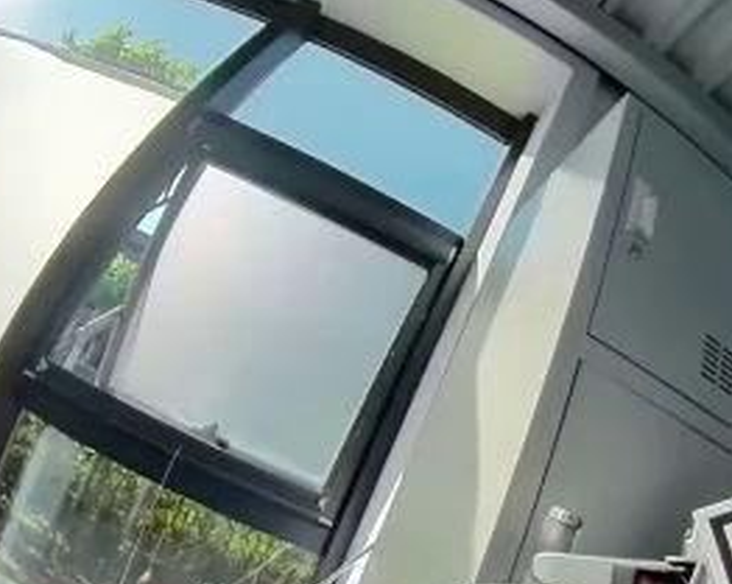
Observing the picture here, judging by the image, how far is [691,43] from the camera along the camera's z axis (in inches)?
47.21

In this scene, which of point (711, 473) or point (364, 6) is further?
point (364, 6)

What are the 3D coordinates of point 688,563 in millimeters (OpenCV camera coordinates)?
(194, 160, 172)

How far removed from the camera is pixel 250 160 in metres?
1.282

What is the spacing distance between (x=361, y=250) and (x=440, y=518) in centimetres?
97.4

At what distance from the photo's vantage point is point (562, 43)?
1.315 metres

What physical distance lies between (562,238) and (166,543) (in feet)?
3.920

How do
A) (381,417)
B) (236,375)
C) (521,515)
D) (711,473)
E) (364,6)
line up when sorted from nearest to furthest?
1. (521,515)
2. (711,473)
3. (381,417)
4. (236,375)
5. (364,6)

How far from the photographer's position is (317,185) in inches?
49.91

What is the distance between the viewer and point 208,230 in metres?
1.308

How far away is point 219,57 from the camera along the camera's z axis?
1450 millimetres

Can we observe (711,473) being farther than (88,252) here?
No

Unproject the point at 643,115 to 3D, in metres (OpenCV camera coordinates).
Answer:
(0.407, -0.293, 0.557)

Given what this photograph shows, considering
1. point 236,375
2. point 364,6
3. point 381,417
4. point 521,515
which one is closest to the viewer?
point 521,515

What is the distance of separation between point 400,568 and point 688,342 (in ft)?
1.514

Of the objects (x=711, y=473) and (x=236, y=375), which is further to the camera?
(x=236, y=375)

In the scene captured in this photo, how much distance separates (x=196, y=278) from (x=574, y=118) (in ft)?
3.982

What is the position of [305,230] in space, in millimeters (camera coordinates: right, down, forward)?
(-182, -187, 1322)

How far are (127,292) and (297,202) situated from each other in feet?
1.866

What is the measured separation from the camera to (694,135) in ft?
4.145

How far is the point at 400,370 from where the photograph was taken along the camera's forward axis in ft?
3.527

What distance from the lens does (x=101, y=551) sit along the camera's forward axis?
94.0 centimetres

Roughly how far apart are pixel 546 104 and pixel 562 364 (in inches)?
54.53
